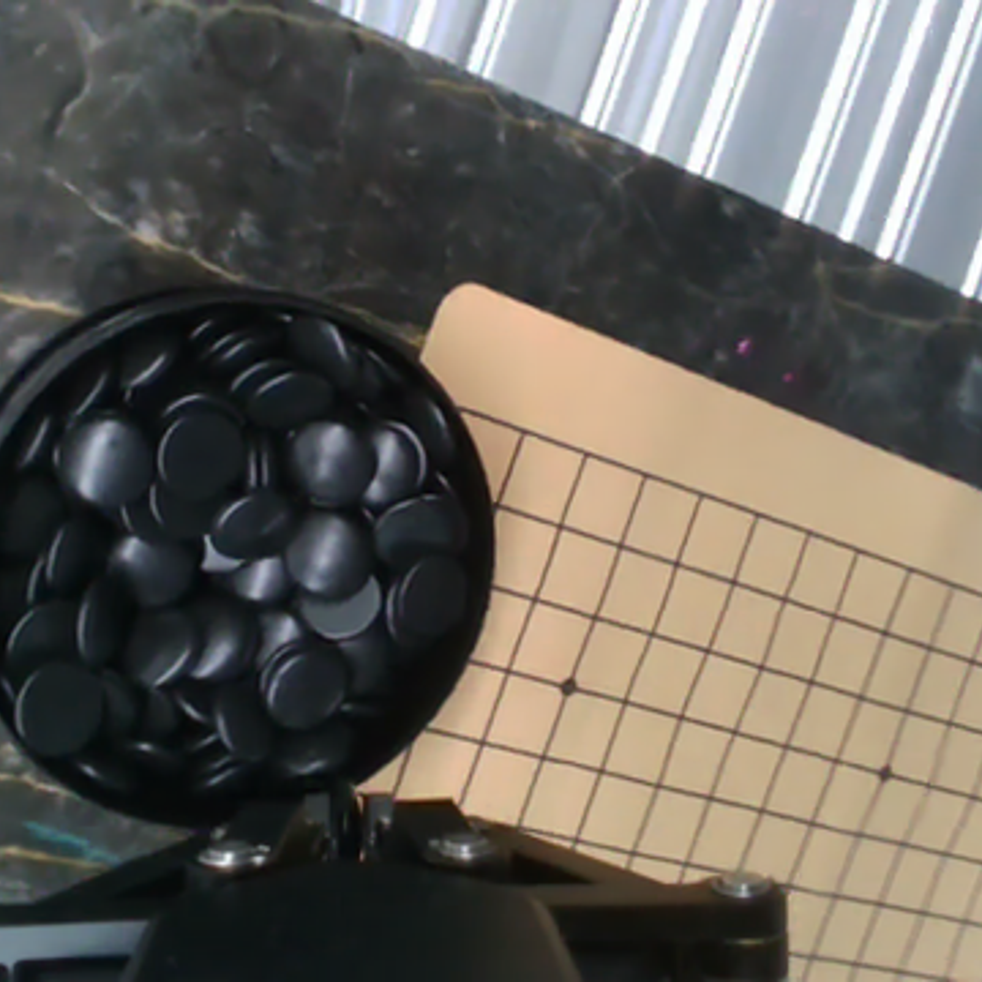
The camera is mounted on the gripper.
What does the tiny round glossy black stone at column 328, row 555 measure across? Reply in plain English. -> About 2.2 cm, judging by the image.
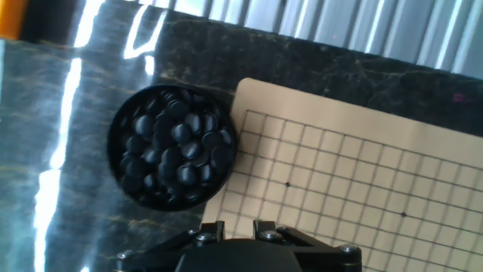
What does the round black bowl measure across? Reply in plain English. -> About 12.8 cm, judging by the image.
